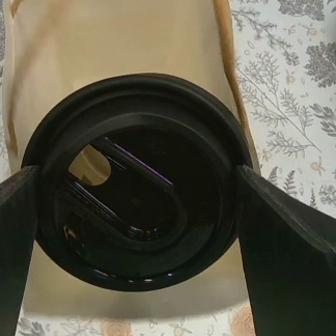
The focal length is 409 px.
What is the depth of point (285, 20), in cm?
51.2
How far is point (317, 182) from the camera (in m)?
0.462
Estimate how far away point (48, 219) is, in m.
0.141
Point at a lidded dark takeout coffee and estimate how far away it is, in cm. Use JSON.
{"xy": [136, 182], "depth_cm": 14.3}
